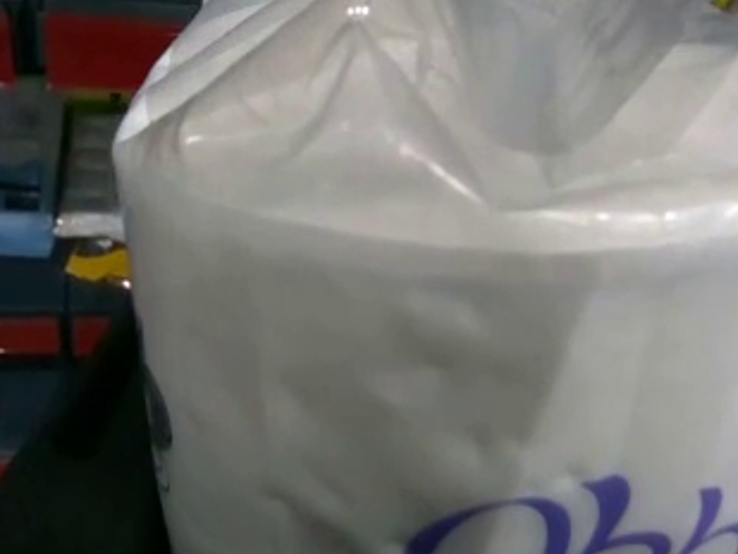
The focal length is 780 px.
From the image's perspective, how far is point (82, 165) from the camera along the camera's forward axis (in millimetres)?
779

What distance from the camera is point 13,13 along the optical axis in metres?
0.392

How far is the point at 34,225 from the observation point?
0.743 metres

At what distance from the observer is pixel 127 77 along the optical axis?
0.411 m

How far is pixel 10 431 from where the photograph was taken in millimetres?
1059
